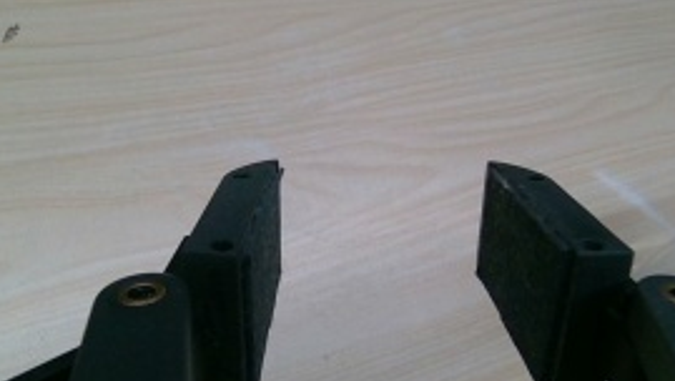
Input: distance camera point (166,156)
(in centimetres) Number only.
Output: 25.7
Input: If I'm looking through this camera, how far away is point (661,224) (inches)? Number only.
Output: 11.5
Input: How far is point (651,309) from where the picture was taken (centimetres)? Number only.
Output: 6.9
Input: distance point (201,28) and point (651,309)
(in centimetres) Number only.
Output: 29.5
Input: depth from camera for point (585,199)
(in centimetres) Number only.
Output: 29.2
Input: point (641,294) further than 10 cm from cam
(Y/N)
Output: N
